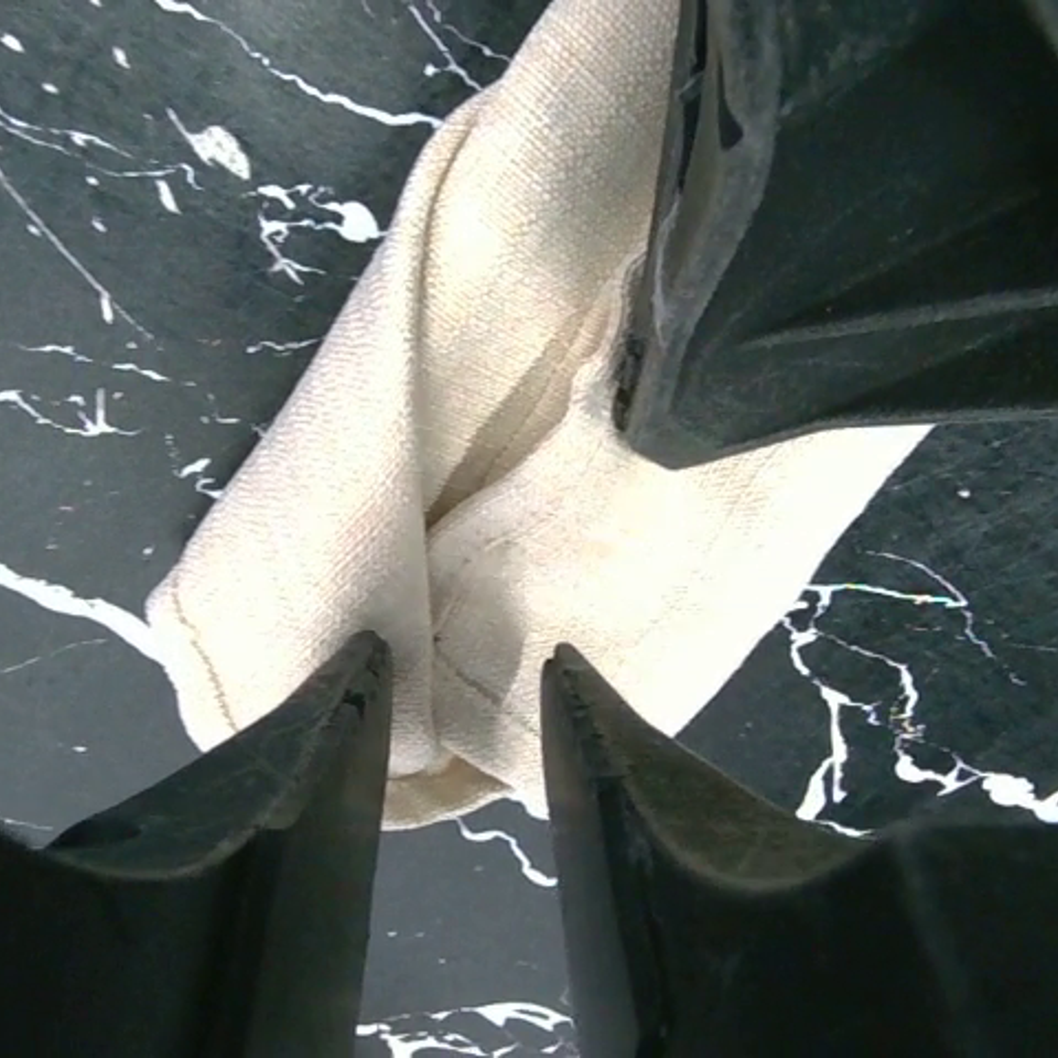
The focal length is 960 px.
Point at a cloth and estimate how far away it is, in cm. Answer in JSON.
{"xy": [444, 516], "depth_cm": 15.7}
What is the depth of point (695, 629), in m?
0.17
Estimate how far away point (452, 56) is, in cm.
13.5
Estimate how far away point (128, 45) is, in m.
0.13
